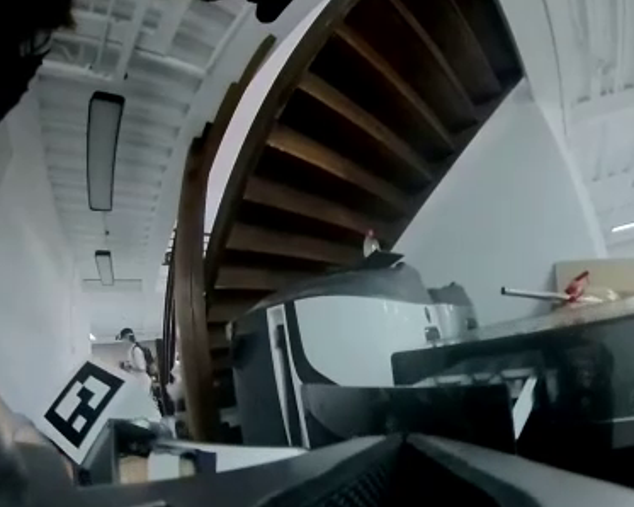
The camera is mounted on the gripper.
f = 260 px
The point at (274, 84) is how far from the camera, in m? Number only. 1.183
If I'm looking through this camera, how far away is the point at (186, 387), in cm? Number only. 129.1
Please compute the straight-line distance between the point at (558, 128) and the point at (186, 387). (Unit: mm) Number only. 3244
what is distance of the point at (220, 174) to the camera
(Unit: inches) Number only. 64.6
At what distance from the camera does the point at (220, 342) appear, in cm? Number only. 178.7
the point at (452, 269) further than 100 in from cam no
